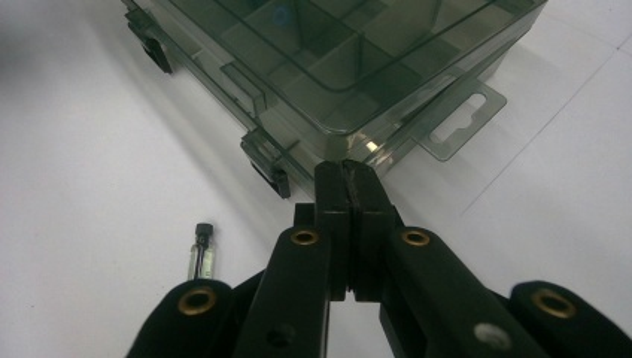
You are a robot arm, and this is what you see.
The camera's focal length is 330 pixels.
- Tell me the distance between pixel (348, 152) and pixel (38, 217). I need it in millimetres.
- Pixel (348, 152) and pixel (38, 217) sit about 179 millimeters from each other.
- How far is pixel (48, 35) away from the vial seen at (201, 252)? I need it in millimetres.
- Taking depth into account, pixel (48, 35) and the vial seen at (201, 252) are 214 millimeters apart.
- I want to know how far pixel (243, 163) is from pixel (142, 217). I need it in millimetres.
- The real-world distance between pixel (243, 163) and pixel (142, 217) is approximately 59 millimeters.
